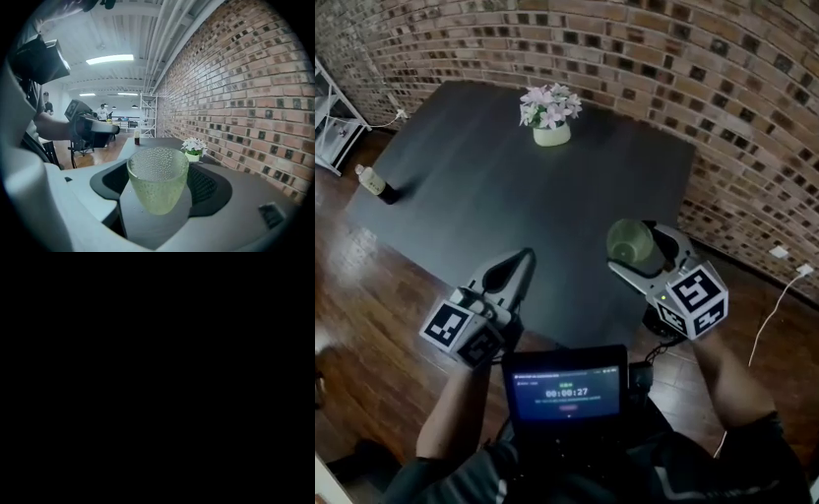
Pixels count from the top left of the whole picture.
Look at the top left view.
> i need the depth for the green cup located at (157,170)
10.4cm
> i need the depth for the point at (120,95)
468.1cm
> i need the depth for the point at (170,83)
155.4cm
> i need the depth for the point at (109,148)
208.3cm
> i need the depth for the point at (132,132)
453.9cm
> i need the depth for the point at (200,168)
6.4cm
